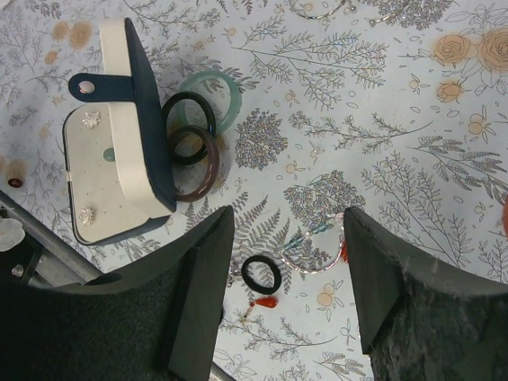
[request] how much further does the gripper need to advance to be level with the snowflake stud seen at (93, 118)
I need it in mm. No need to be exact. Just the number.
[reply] 205
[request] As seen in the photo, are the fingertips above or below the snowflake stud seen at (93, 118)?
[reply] below
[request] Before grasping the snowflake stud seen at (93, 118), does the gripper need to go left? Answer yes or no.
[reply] yes
